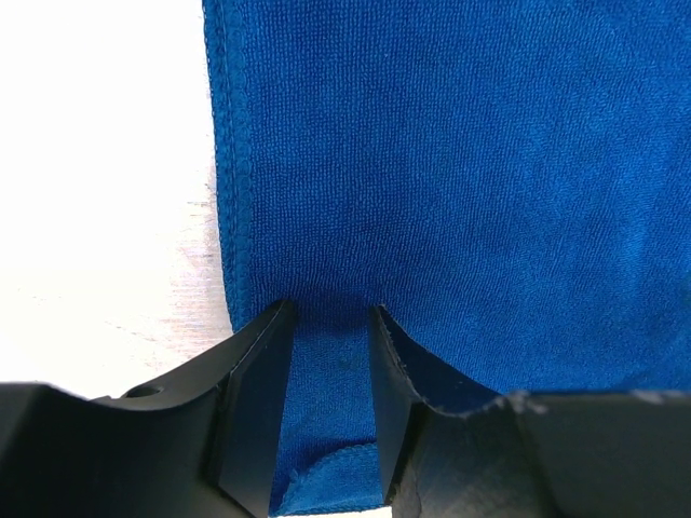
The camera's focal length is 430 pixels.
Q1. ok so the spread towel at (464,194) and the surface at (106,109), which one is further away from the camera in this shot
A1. the spread towel at (464,194)

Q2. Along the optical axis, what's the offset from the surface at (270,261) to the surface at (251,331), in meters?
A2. -0.033 m

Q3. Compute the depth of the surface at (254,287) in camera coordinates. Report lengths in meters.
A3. 0.146 m

